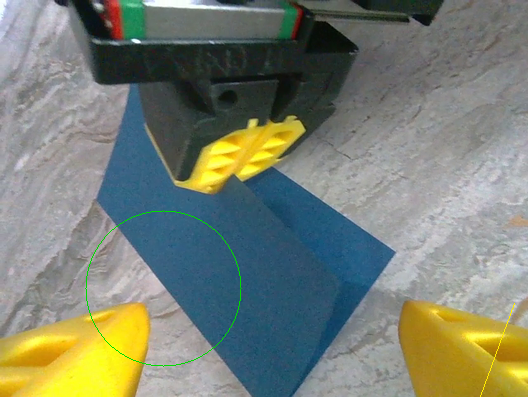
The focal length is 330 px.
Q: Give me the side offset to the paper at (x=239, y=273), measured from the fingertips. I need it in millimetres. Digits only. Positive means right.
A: -15
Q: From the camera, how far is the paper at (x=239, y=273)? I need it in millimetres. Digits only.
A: 148
